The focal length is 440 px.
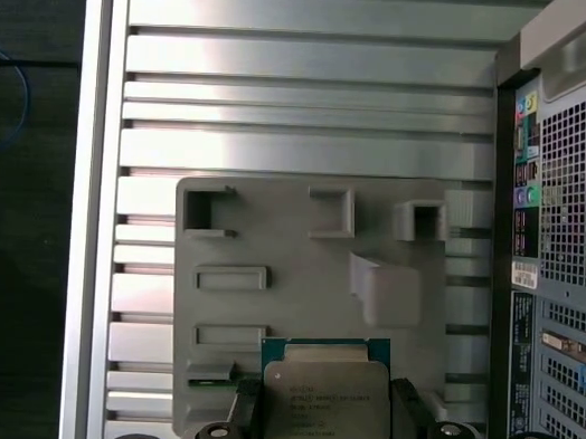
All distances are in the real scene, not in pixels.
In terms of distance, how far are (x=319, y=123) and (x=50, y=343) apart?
1177mm

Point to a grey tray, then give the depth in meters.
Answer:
(289, 238), 0.357 meters

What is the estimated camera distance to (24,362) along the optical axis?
1233 mm

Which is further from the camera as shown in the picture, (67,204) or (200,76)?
(67,204)

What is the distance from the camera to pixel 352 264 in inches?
13.86

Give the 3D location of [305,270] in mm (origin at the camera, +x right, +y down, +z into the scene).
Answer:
(11, 41, 356)

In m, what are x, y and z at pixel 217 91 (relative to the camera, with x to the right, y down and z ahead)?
(-0.063, -0.107, 0.368)

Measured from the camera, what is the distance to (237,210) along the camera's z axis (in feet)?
1.177

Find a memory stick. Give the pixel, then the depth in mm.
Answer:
(211,383), 334 mm

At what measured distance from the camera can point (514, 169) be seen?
0.340 m

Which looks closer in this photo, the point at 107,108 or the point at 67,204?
the point at 107,108

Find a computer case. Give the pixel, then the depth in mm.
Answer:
(584,192), 252 mm

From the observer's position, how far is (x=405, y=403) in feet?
0.423

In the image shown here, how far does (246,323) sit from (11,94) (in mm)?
1254

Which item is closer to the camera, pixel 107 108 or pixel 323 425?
pixel 323 425

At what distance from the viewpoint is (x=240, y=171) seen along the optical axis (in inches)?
14.43

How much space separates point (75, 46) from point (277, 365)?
1369mm

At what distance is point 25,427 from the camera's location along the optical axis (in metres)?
1.234

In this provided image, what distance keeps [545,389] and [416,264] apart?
0.426 feet

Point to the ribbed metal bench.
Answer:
(289, 69)

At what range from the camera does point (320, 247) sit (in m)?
0.356
